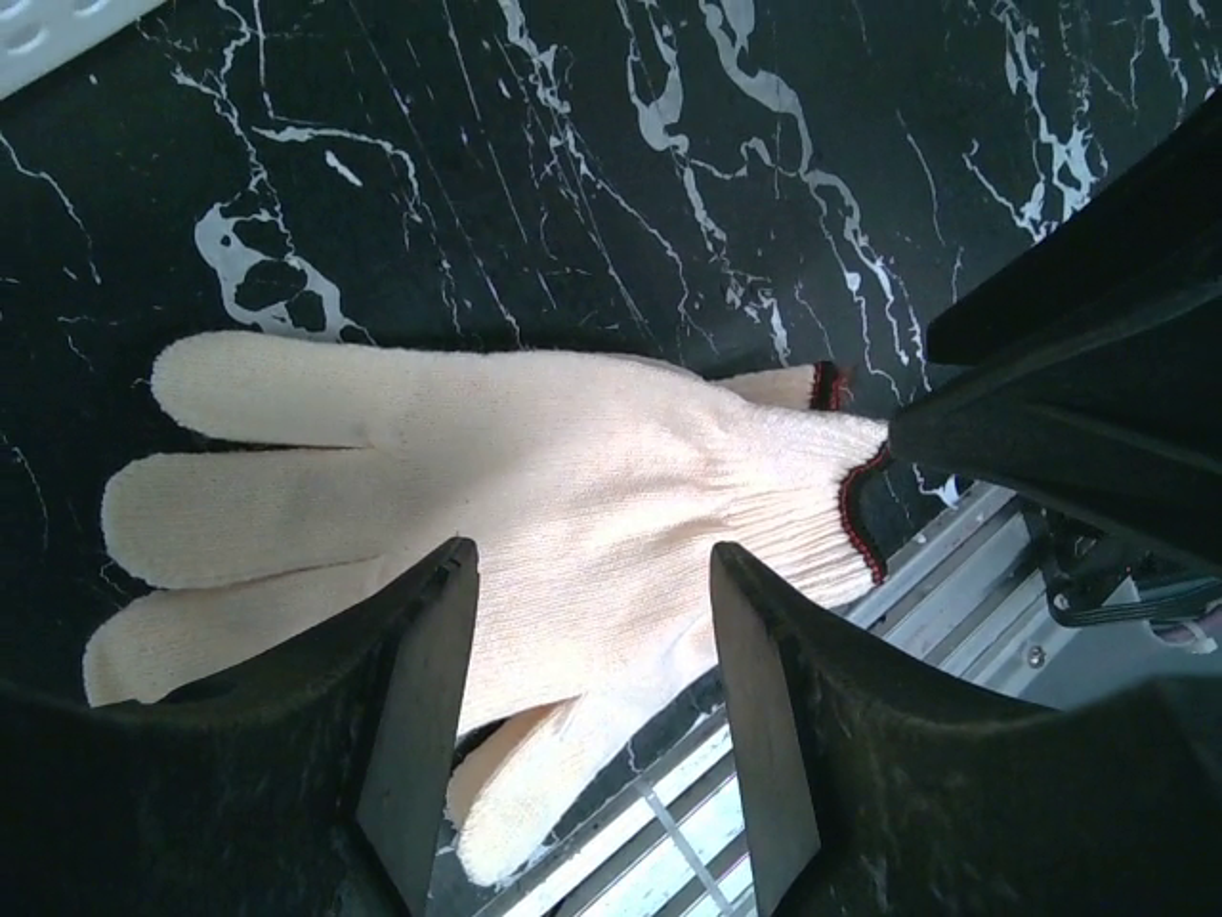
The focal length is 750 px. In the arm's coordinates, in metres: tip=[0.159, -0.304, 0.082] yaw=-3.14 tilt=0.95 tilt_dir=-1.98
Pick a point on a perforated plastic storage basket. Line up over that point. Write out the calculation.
Perforated plastic storage basket: at (44, 33)
Where the gripper would land: (493, 531)
Gap right in the image ≈ -0.098 m
Gap up in the image ≈ 0.109 m
Image right, in the arm's axes = (cos(yaw), sin(yaw)) = (cos(-3.14), sin(-3.14)) = (-1.000, -0.002)
Image up, in the arm's axes = (-sin(yaw), cos(yaw)) = (0.002, -1.000)
Move = gap right × image right + gap up × image up = -0.098 × (-1.000, -0.002) + 0.109 × (0.002, -1.000) = (0.098, -0.109) m
Goal = tip + move = (0.159, -0.304) + (0.098, -0.109) = (0.257, -0.413) m
Length of the move = √(0.098² + (-0.109)²) = 0.147 m
Lined up to begin with (within 0.02 m)? 0.147 ≥ 0.02, so no
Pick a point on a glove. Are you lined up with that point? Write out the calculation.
Glove: at (596, 472)
Where the gripper would land: (493, 531)
Gap right in the image ≈ 0.028 m
Gap up in the image ≈ 0.015 m
Image right, in the arm's axes = (cos(yaw), sin(yaw)) = (cos(-3.14), sin(-3.14)) = (-1.000, -0.002)
Image up, in the arm's axes = (-sin(yaw), cos(yaw)) = (0.002, -1.000)
Move = gap right × image right + gap up × image up = 0.028 × (-1.000, -0.002) + 0.015 × (0.002, -1.000) = (-0.028, -0.015) m
Goal = tip + move = (0.159, -0.304) + (-0.028, -0.015) = (0.131, -0.319) m
Length of the move = √((-0.028)² + (-0.015)²) = 0.032 m
Lined up (within 0.02 m)? 0.032 ≥ 0.02, so no
